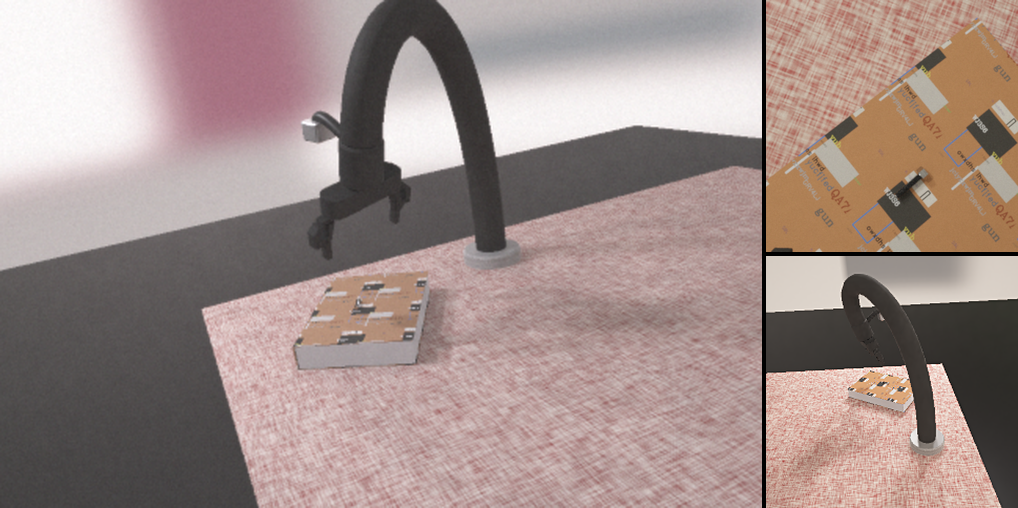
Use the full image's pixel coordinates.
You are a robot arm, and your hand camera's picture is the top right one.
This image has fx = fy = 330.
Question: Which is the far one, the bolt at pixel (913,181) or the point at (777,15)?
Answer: point at (777,15)

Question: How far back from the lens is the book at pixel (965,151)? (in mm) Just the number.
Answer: 214

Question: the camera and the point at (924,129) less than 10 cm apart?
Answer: No.

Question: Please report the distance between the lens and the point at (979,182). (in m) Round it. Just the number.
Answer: 0.21

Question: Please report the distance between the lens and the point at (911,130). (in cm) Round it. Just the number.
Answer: 22

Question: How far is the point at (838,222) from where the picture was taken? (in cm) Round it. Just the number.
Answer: 21

